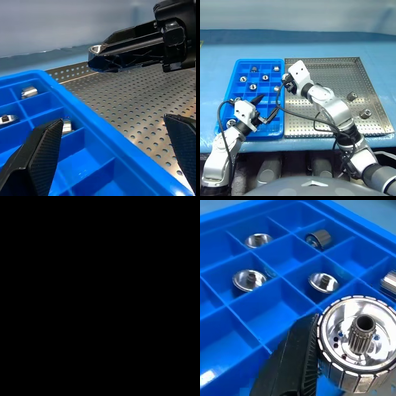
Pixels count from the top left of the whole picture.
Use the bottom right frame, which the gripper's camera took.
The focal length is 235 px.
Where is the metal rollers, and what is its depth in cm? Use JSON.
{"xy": [361, 343], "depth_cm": 8.1}
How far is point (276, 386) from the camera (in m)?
0.060
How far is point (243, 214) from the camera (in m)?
0.270
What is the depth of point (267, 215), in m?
0.293
